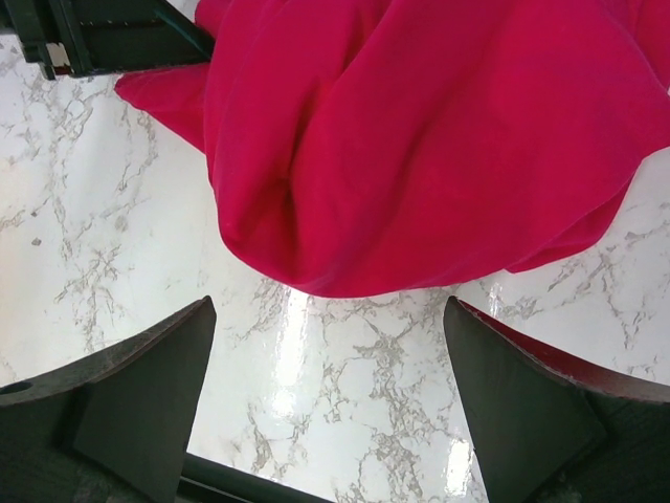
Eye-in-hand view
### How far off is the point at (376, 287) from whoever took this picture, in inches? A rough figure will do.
Somewhere near 10 inches.

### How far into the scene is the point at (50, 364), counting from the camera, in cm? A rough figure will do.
It's roughly 36 centimetres from the lens.

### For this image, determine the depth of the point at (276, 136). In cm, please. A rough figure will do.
22 centimetres from the camera.

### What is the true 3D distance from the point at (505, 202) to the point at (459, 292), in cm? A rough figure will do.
Straight line: 7 centimetres.

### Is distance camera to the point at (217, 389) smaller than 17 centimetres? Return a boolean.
False

